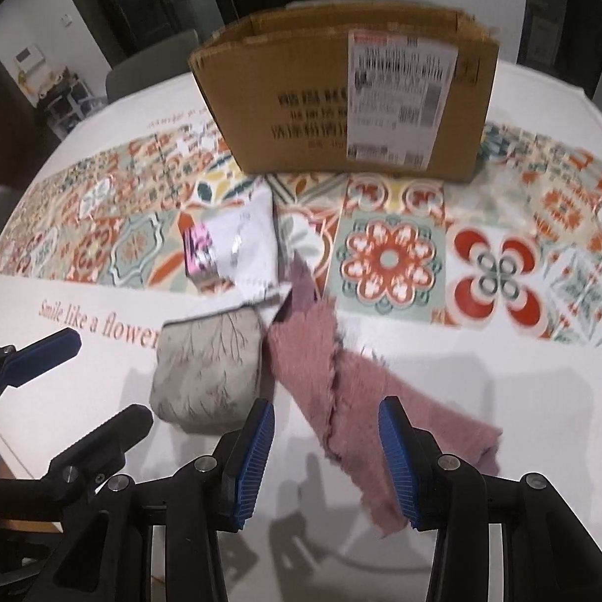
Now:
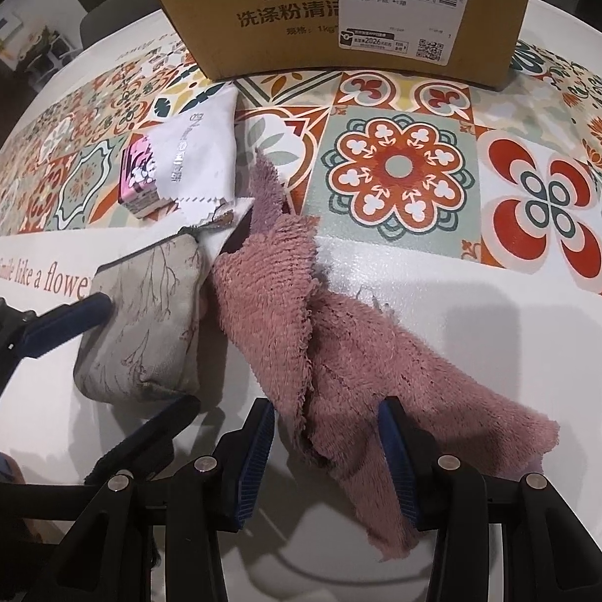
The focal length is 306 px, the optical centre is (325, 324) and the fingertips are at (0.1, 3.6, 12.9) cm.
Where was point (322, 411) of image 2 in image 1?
[339, 428]
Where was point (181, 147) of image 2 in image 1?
[237, 240]
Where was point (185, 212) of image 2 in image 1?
[241, 290]
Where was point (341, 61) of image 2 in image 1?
[347, 166]
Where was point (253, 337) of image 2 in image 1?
[296, 378]
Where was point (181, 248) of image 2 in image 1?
[247, 318]
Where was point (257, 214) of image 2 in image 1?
[296, 297]
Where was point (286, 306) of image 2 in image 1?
[319, 358]
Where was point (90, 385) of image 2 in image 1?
[169, 410]
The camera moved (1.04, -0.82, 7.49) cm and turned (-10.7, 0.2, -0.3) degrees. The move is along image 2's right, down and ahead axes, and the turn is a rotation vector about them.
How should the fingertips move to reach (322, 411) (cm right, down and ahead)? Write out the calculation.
Same point in image 1: (339, 428)
Lens distortion: small
Corrected for the turn = (339, 428) rotated by (10.7, -0.2, 0.3) degrees = (337, 367)
Shift in y = 367 - 411 = -44 px
Pixels from centre = 367 - 324 = 43 px
Depth = (focal length * move down - pixels from centre * move ahead) / shift = (306 * (-0.82) - 43 * 7.49) / (-44) = (-250.92 - 322.07) / (-44) = -572.99 / (-44) = 13.0 cm
Right of the camera = (x - centre x) * depth / focal length = (322 - 325) * 13.0 / 306 = -0.1 cm
Down from the camera = (y - centre y) * depth / focal length = (411 - 324) * 13.0 / 306 = 3.7 cm
From the fingertips = (right, down, depth) - fingertips = (-0.1, 3.7, 13.0) - (0.1, 3.6, 12.9) = (-0.2, 0.1, 0.1) cm
Between the fingers? yes
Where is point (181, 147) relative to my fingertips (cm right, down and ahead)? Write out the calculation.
Same point in image 1: (237, 240)
Lens distortion: too large to triangulate
Depth ≈ 13.6 cm
Right of the camera ≈ -8.0 cm
Down from the camera ≈ -9.9 cm
From the fingertips = (right, down, depth) - fingertips = (-8.0, -9.9, 13.6) - (0.1, 3.6, 12.9) = (-8.1, -13.5, 0.7) cm
Between the fingers? no
